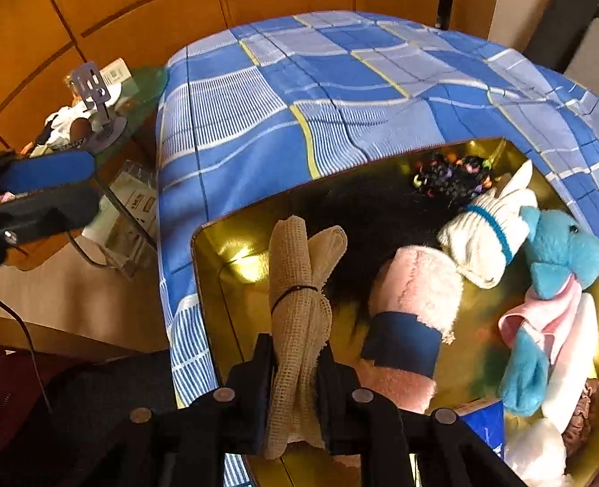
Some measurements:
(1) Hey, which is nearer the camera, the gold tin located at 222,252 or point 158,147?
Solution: Should be the gold tin located at 222,252.
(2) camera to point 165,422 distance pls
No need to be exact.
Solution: It's 6 centimetres away.
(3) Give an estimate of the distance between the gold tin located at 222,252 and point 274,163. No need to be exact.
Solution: Best guess: 10 centimetres.
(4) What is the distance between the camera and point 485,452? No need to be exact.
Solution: Around 4 centimetres.
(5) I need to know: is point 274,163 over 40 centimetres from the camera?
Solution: no
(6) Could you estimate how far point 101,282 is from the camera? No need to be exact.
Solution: Looks like 75 centimetres.
